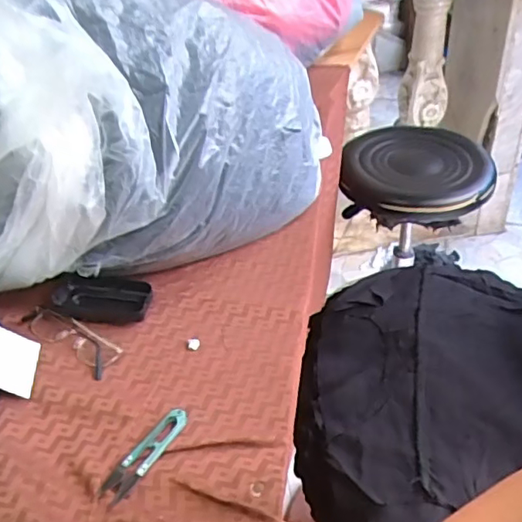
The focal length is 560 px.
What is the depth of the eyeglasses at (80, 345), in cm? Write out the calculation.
Opposite edges: (32, 310), (110, 365)
Real size ≈ 10.2 cm
Apparent size = sqrt((110 - 32)^2 + (365 - 310)^2) = 95 px
Distance from the camera = focal length * real size / apparent size = 560 * 10.2 / 95 = 60.1 cm
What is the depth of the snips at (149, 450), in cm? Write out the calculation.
Opposite edges: (179, 408), (100, 496)
Real size ≈ 10.3 cm
Apparent size = sqrt((179 - 100)^2 + (496 - 408)^2) = 118 px
Distance from the camera = focal length * real size / apparent size = 560 * 10.3 / 118 = 48.9 cm
